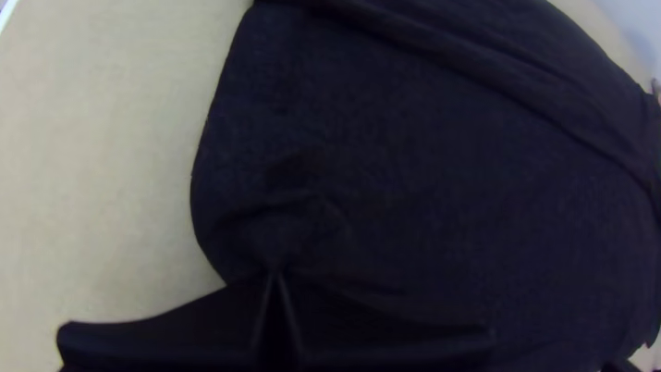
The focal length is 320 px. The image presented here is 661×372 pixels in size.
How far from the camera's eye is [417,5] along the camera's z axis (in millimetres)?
179

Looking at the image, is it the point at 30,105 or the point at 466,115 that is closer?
the point at 30,105

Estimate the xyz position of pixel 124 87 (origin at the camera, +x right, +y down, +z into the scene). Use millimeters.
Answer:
(-102, -52, 131)

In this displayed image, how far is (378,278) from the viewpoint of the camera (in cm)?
15.6

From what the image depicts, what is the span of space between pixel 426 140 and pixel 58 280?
206 millimetres

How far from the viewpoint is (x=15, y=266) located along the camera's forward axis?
9.7 centimetres

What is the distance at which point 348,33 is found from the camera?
169mm

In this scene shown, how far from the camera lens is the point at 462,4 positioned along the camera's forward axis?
0.200 m

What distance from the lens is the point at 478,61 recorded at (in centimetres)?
18.6

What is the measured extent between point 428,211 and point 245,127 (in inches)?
4.11

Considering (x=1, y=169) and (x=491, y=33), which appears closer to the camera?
(x=1, y=169)

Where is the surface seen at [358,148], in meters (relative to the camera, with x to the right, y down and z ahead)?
(0.014, -0.019, 0.162)

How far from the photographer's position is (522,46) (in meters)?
0.208

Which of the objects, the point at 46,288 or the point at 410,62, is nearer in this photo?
the point at 46,288

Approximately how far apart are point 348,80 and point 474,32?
11.2 cm

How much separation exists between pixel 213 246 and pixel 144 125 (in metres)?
0.067

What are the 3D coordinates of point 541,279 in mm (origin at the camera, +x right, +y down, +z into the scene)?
(156, 64, 187)

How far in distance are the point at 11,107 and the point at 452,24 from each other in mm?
283

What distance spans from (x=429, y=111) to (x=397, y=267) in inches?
3.51

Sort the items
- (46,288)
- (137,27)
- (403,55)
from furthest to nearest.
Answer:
(403,55) > (137,27) > (46,288)

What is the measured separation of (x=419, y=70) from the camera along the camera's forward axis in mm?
179

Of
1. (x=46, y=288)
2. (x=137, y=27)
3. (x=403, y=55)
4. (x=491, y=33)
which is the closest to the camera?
(x=46, y=288)

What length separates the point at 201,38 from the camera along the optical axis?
0.480 feet
